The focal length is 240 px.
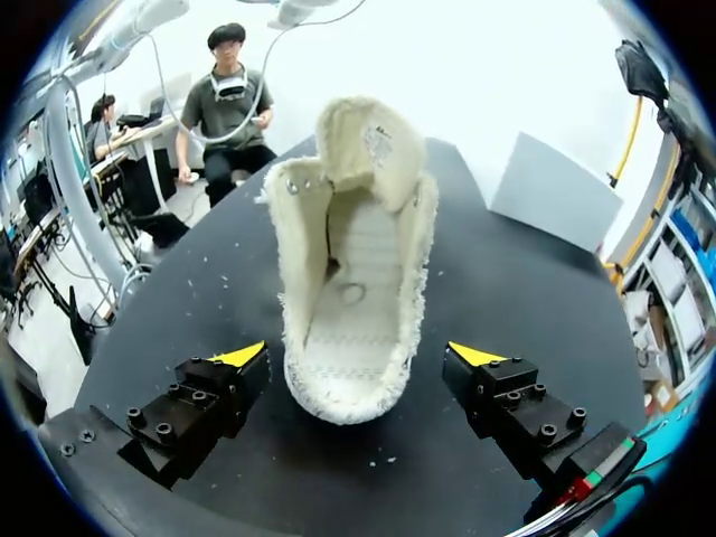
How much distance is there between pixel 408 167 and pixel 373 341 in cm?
11.7

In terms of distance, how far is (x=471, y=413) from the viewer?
7.2 centimetres

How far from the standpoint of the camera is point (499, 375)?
0.211ft

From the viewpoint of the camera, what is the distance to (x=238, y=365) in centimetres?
7.8

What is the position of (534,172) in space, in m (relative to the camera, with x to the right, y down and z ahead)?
(0.259, -0.137, 0.261)

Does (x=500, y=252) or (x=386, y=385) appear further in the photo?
(x=500, y=252)

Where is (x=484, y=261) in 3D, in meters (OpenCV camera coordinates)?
(0.142, -0.005, 0.242)

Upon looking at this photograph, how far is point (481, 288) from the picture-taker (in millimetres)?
213

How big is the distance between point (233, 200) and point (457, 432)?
1.127 feet

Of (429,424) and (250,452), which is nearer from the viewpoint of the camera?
(250,452)

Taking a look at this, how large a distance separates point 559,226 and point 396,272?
34.6cm

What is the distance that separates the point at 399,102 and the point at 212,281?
1.513 m

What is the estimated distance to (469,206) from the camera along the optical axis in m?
0.328

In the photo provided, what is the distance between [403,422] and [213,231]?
0.260 m

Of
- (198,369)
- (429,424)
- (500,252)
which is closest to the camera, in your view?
(198,369)

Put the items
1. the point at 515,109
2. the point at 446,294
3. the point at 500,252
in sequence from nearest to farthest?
the point at 446,294 < the point at 500,252 < the point at 515,109

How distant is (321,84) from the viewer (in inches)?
48.53

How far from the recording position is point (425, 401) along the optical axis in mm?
134

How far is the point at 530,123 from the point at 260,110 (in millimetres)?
1639

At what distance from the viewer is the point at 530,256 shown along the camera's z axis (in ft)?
0.857

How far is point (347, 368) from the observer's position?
0.137 m

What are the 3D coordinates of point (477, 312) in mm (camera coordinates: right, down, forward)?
(105, 42, 191)

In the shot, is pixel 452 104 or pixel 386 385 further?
pixel 452 104
